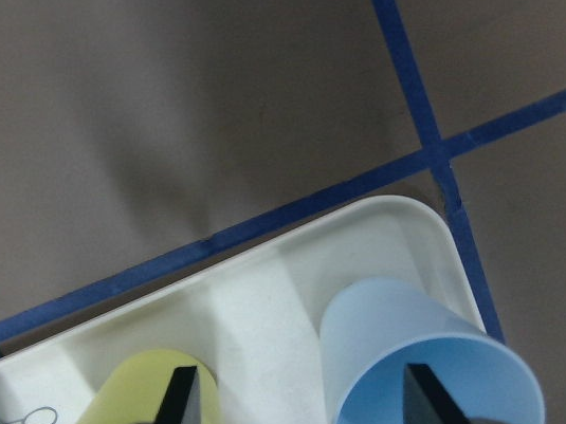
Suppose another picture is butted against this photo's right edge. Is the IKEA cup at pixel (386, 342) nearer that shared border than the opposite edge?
yes
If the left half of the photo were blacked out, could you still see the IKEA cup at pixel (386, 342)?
yes
